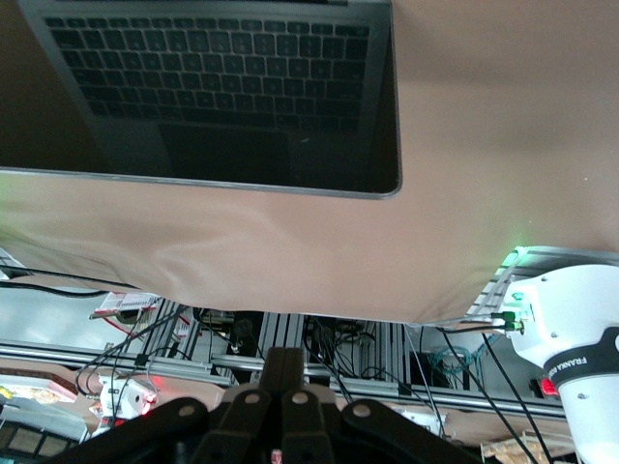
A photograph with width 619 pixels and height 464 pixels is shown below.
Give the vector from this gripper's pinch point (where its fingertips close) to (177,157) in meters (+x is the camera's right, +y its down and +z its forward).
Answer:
(-0.052, -0.095, 0.010)

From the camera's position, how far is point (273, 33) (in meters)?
0.249

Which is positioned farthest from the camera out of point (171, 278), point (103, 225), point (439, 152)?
point (171, 278)

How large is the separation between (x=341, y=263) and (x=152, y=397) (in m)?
0.977

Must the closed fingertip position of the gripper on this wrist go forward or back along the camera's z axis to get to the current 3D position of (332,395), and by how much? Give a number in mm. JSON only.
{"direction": "back", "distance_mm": 32}

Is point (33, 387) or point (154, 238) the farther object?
point (33, 387)

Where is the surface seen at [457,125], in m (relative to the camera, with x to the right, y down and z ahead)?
(0.141, -0.105, 0.360)

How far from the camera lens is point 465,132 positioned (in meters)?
0.365

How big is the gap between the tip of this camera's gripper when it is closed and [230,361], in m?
1.052

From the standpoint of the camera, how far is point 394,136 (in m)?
0.172

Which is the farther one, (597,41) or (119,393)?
(119,393)

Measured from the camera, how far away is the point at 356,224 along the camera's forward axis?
49.4 centimetres

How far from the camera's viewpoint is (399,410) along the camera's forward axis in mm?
1121

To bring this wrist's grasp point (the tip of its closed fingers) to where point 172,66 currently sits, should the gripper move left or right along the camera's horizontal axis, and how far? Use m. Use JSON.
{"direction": "left", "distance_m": 0.074}

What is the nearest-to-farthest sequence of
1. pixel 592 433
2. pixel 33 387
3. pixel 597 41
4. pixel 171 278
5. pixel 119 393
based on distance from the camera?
pixel 597 41, pixel 592 433, pixel 171 278, pixel 119 393, pixel 33 387

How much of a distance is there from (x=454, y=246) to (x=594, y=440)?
0.260 meters

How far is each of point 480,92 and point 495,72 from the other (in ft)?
0.068

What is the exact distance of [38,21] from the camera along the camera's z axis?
27.3cm

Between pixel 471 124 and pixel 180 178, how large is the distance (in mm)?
297

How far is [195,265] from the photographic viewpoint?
62.1 cm

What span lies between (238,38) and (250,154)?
0.392ft

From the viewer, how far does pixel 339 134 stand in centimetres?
17.8

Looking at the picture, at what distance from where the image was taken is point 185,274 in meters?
0.648

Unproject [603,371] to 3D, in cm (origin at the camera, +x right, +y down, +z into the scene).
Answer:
(33.6, 15.9, 42.7)

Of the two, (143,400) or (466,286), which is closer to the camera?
(466,286)

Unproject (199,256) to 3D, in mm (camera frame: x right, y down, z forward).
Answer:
(-179, 37, 598)

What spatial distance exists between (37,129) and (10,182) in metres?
0.411
